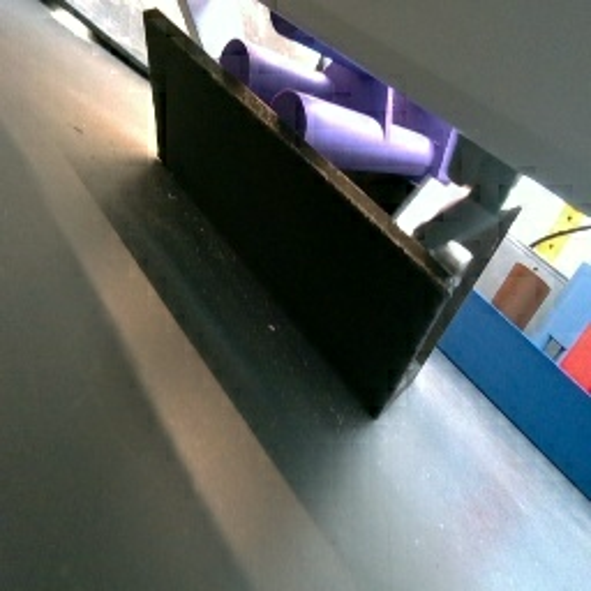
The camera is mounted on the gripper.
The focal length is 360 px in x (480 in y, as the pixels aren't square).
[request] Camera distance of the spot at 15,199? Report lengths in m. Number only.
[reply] 0.068
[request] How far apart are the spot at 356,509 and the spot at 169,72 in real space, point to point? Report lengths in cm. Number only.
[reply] 11.7
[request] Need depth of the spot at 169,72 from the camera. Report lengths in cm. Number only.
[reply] 12.4
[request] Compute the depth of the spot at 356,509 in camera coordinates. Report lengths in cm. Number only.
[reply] 7.0
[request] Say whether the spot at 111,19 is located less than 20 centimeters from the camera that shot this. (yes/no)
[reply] no
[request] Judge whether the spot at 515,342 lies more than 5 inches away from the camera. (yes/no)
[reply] yes
